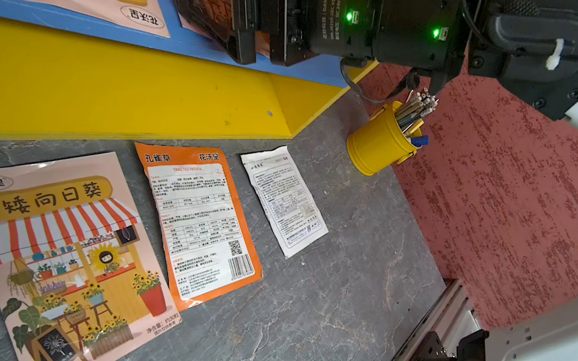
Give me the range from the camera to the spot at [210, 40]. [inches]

11.0 inches.

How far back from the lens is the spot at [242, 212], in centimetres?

39.7 centimetres.

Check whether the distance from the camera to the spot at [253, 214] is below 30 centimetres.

No.

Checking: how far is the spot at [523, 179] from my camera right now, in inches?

23.8 inches.

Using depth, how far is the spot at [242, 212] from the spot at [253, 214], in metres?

0.023 metres.

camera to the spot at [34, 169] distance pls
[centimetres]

28.4 centimetres.

